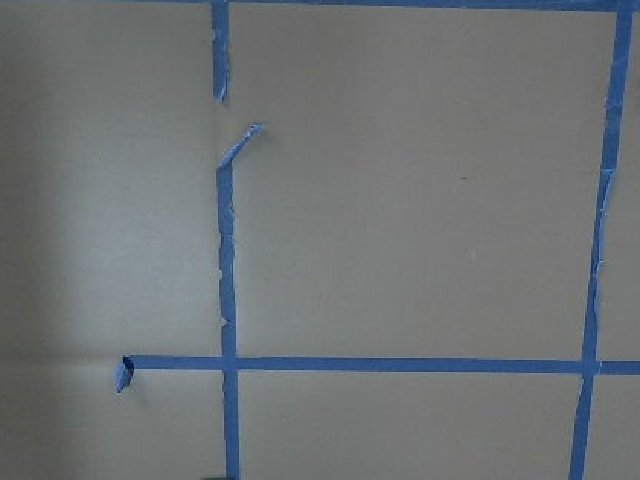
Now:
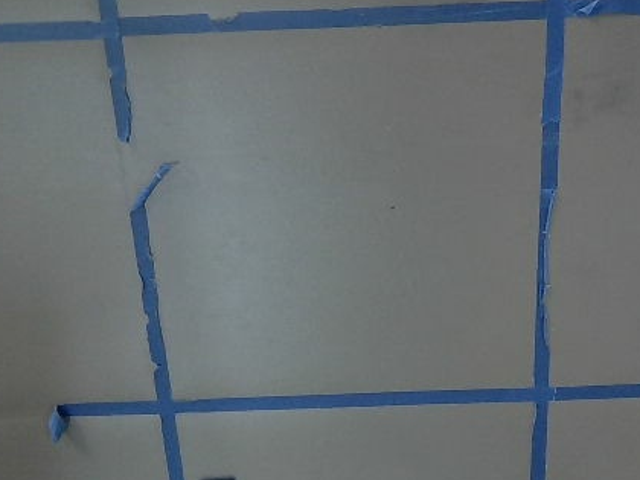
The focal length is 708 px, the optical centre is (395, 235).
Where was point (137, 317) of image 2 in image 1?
[212, 272]
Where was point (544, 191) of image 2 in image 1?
[604, 170]
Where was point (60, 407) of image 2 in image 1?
[126, 358]
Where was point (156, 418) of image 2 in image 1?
[218, 373]
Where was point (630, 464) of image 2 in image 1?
out of view
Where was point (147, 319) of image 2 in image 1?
[221, 274]
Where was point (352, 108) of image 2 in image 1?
[434, 83]
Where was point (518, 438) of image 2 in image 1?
[563, 409]
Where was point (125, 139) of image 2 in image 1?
[220, 98]
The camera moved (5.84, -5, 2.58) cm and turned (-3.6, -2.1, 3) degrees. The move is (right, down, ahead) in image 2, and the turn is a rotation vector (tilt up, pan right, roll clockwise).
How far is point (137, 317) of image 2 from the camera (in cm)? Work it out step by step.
Same point in image 1: (212, 272)
Lens distortion: small
Corrected for the turn = (212, 272) rotated by (3.6, 2.1, -3) degrees = (241, 236)
Disparity in x = 241 - 137 = 104 px
Pixels from centre = 241 - 395 = -154 px
Depth = (focal length · move right - pixels from centre · move ahead) / disparity = (708 · 5.84 - (-154) · 2.58) / 104 = (4134.72 - (-397.32)) / 104 = 4532.04 / 104 = 43.6 cm
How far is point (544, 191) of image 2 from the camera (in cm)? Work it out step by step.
Same point in image 1: (604, 170)
Lens distortion: small
Corrected for the turn = (604, 170) rotated by (3.6, 2.1, -3) degrees = (629, 112)
Disparity in x = 629 - 544 = 85 px
Pixels from centre = 629 - 395 = 234 px
Depth = (focal length · move right - pixels from centre · move ahead) / disparity = (708 · 5.84 - 234 · 2.58) / 85 = (4134.72 - 603.72) / 85 = 3531 / 85 = 41.5 cm
